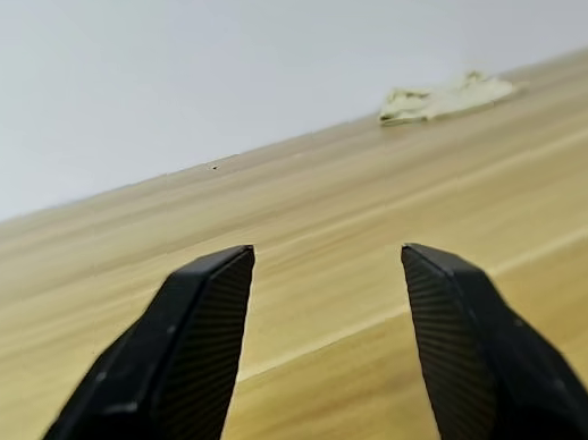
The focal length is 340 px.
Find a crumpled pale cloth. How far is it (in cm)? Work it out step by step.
Location: (444, 98)
Opposite edges: (380, 112), (510, 82)
Span in the image = sqrt((510 - 380)**2 + (112 - 82)**2) = 133 px
True span ~ 22.7 cm
Distance = focal length * true span / span in the image = 340 * 22.7 / 133 = 58.0 cm
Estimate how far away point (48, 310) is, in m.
0.29
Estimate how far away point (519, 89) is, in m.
0.58
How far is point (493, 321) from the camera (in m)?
0.06
